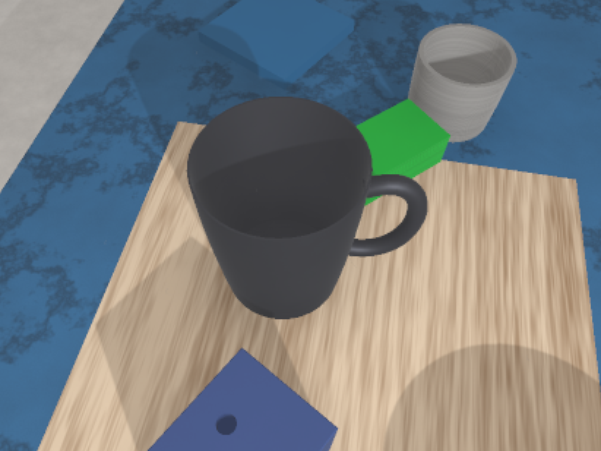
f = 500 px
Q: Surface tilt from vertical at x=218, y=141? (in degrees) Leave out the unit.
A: 2
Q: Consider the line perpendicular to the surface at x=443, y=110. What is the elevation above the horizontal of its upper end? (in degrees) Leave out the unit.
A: 2
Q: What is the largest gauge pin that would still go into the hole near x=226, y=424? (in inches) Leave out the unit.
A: 0.3
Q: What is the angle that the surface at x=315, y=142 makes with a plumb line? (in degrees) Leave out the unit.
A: 3
